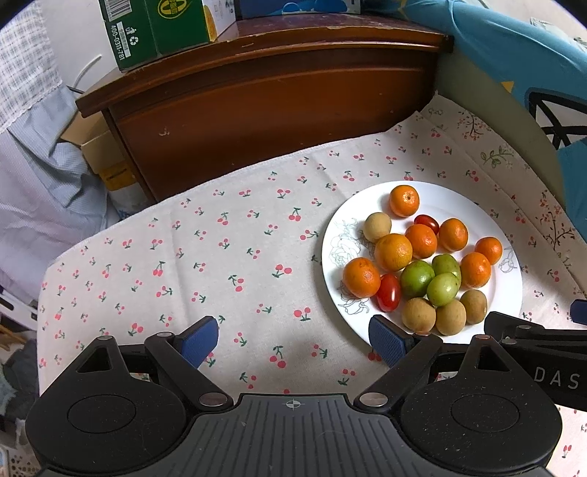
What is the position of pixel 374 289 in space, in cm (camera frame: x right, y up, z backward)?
(6.1, -2.8, -20.3)

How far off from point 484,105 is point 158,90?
0.399 m

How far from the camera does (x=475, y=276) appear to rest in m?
0.201

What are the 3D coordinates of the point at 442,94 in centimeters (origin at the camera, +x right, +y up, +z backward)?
(21.9, 23.4, -31.0)

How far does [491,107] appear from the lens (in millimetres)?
234

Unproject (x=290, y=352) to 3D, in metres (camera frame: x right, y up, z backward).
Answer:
(-0.003, -0.079, -0.208)

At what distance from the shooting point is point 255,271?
0.253m

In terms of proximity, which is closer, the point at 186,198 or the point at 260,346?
the point at 260,346

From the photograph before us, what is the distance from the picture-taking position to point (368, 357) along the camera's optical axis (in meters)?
0.200

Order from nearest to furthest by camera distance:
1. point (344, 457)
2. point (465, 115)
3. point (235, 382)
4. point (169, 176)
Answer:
point (344, 457) → point (235, 382) → point (465, 115) → point (169, 176)

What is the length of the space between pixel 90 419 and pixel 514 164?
375mm

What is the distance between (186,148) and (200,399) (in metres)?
0.350

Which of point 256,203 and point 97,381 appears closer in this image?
point 97,381

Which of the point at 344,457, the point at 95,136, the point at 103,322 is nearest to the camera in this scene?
the point at 344,457

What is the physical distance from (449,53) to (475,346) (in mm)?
391

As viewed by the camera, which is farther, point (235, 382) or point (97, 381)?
point (235, 382)

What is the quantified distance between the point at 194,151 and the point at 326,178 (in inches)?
7.26

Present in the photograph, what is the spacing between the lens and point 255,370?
0.660 ft

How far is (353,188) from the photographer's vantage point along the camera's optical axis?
0.305m

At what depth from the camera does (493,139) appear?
0.789 ft

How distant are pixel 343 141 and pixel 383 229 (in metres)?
0.178

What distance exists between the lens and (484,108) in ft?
0.804

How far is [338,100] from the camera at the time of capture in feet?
1.060
